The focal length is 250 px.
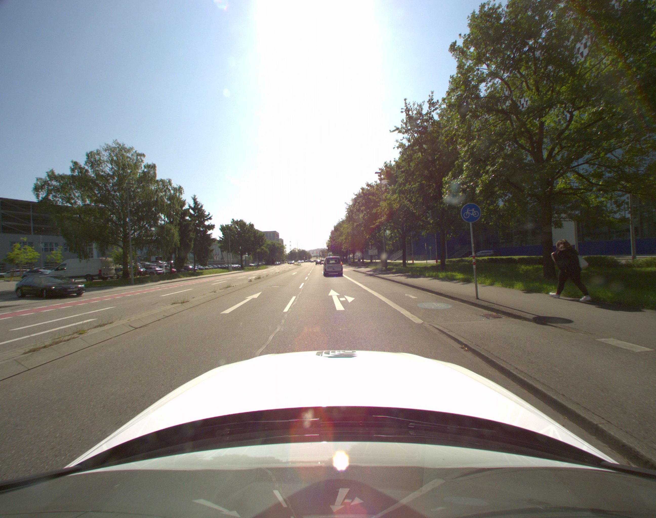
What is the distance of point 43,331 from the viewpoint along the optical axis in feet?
19.8

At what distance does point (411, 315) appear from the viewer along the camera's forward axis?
625 centimetres

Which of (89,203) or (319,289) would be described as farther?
(89,203)

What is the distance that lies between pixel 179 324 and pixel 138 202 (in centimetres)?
2737

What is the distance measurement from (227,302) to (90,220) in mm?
28158

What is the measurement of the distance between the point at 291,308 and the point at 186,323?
2.78 meters

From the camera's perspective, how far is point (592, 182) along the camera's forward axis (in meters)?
11.3

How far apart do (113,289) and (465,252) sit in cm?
5355

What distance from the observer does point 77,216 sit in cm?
2561

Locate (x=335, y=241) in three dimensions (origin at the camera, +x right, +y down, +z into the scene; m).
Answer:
(0.83, -5.00, 79.83)

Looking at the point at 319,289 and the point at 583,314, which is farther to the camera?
the point at 319,289

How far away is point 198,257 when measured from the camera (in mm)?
41716

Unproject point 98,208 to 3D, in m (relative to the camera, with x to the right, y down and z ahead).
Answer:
(-22.85, -4.76, 23.91)

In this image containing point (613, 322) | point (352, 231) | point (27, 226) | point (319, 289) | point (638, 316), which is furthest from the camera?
point (27, 226)

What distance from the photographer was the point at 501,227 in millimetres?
19031

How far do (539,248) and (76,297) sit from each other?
167 feet

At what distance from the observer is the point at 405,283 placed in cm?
1317

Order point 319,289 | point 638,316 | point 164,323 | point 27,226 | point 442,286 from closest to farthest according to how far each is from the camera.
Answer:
point 638,316 < point 164,323 < point 442,286 < point 319,289 < point 27,226

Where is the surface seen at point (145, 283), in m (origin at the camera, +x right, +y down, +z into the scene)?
(-19.58, 2.65, 25.74)

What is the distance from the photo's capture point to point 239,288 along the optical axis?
44.2 feet

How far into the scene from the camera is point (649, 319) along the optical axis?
14.8 feet

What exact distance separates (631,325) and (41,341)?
442 inches

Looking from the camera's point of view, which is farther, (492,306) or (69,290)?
(69,290)
